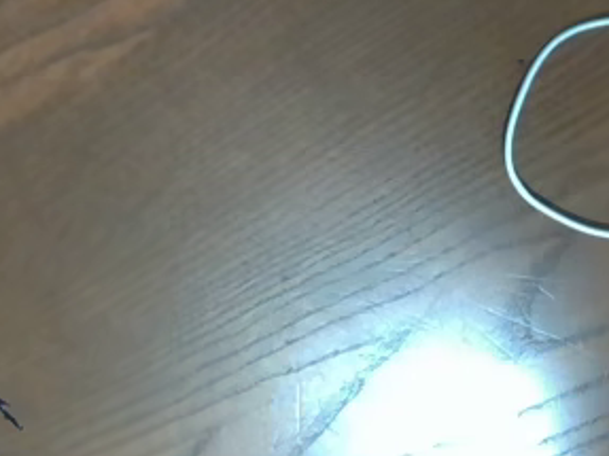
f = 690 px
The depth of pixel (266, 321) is 0.337 m.
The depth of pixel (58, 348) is 0.351 m.
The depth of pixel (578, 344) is 0.326 m.
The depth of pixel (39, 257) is 0.340 m.
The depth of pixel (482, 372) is 0.333 m.
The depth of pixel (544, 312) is 0.324 m.
